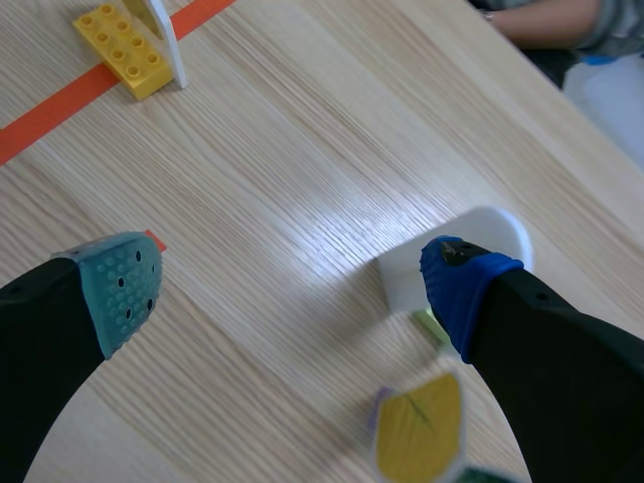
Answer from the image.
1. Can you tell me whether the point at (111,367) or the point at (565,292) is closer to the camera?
point at (111,367)
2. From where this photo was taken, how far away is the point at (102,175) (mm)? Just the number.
277
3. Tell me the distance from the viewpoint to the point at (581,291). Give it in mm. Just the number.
361
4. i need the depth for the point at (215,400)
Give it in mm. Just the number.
265
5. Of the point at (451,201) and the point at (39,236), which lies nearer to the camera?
point at (39,236)
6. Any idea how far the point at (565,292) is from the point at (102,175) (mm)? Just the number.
396
